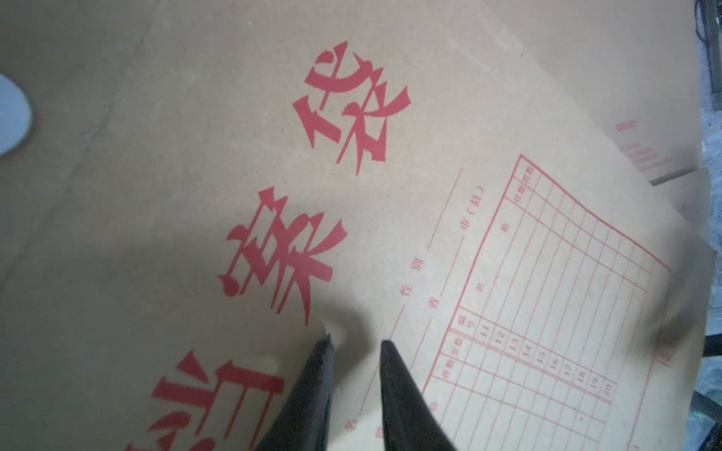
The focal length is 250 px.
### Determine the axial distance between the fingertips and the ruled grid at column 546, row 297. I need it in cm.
3.5 centimetres

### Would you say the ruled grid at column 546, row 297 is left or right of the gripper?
right

